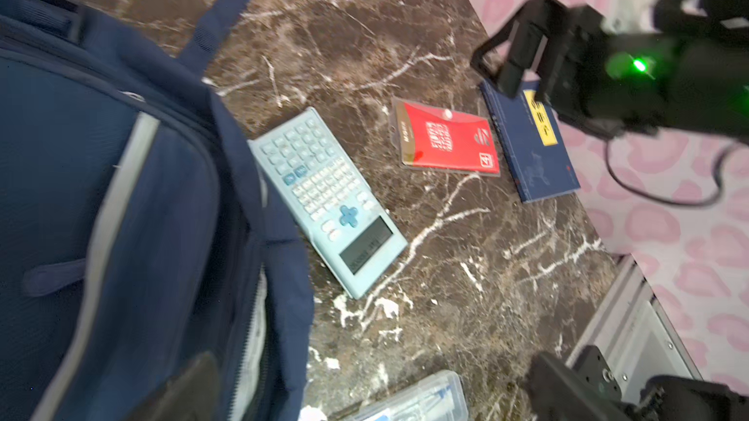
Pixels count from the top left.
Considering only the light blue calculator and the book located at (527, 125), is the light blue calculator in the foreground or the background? the foreground
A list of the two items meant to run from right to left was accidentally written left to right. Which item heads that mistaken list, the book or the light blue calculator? the light blue calculator
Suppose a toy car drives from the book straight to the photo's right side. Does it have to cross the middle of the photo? no
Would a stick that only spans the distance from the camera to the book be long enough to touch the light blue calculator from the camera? yes
